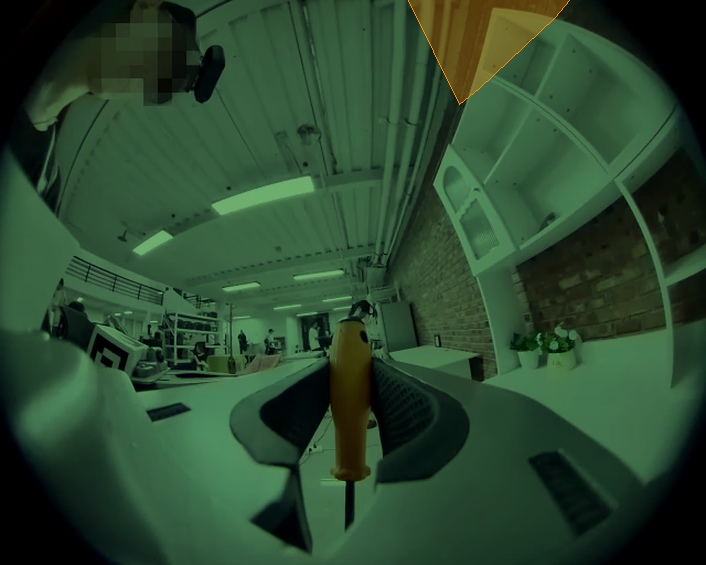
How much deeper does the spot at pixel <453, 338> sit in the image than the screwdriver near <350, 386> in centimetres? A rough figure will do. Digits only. 141
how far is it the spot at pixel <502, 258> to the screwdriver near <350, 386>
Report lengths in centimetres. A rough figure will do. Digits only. 77
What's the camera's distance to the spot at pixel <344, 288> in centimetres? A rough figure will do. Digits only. 444
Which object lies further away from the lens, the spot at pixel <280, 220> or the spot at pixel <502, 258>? spot at pixel <280, 220>
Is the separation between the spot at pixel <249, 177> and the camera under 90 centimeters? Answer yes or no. no
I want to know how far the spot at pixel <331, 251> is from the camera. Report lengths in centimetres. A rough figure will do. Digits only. 361
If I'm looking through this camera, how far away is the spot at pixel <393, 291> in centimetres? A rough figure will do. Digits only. 351
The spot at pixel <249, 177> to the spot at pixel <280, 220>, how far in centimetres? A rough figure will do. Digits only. 89
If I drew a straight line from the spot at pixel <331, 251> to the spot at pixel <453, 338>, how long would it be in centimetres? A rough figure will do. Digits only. 286
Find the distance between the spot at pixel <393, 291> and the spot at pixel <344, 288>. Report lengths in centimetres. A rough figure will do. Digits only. 143
